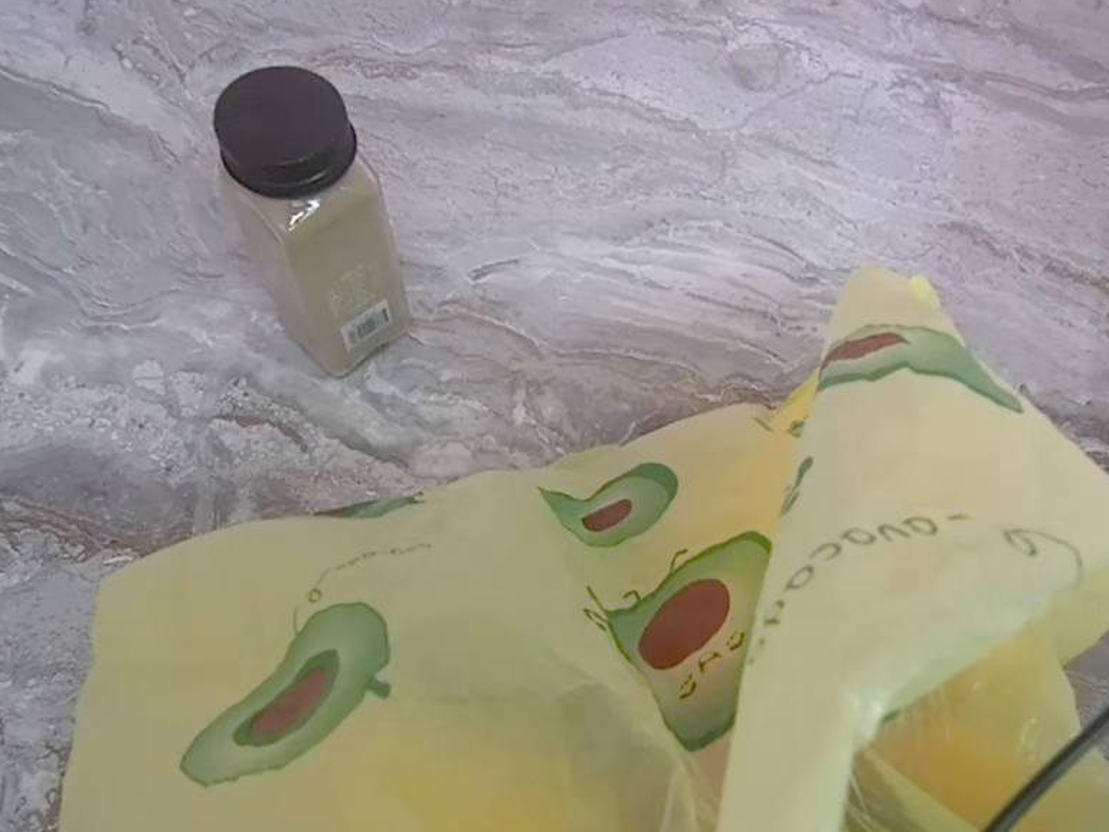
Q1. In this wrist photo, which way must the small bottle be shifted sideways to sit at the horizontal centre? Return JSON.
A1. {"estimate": "right"}

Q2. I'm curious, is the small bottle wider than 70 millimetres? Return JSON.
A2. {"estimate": false}

